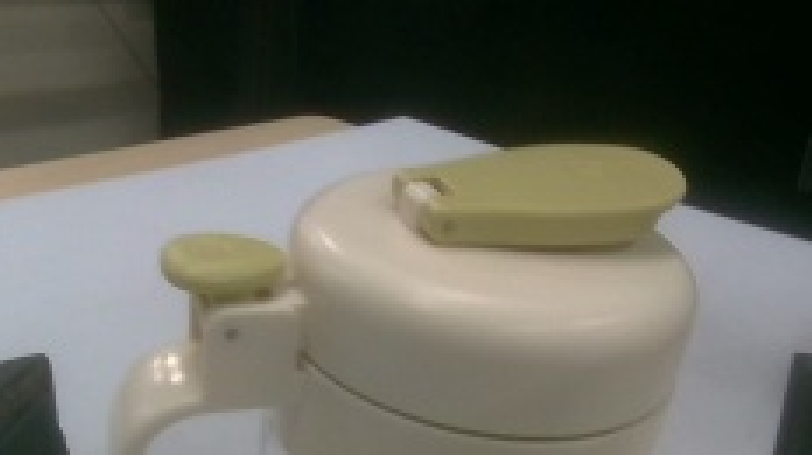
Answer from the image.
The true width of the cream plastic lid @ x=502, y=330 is 7 cm.
